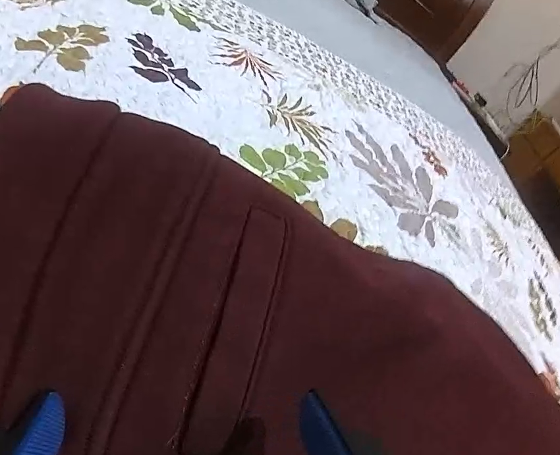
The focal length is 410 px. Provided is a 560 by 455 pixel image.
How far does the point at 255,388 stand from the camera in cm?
13.1

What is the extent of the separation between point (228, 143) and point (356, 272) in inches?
5.51

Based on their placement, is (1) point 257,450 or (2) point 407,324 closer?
(1) point 257,450

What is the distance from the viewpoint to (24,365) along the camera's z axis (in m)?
0.092

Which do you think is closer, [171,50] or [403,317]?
[403,317]

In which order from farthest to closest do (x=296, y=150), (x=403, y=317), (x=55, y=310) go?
(x=296, y=150) → (x=403, y=317) → (x=55, y=310)

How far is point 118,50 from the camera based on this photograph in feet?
0.905

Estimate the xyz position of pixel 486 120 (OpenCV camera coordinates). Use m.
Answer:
(1.113, -0.587, 1.893)

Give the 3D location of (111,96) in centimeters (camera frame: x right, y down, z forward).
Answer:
(-9.9, -8.4, 22.6)

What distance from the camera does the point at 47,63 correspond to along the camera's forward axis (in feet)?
0.687

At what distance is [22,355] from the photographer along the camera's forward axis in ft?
0.306

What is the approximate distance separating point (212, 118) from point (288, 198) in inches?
5.41

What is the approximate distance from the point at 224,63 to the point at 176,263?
0.306 m

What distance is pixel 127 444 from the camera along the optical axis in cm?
9.9

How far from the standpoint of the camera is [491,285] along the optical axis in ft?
1.317

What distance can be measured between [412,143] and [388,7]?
1.521 meters

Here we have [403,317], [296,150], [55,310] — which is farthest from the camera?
[296,150]

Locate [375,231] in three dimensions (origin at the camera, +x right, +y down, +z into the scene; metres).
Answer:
(0.074, 0.001, 0.308)

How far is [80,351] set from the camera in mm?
103

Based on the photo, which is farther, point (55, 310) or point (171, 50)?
point (171, 50)

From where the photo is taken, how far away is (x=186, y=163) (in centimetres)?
15.1

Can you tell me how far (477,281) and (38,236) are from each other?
1.287ft

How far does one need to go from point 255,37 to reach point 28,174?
0.476 meters
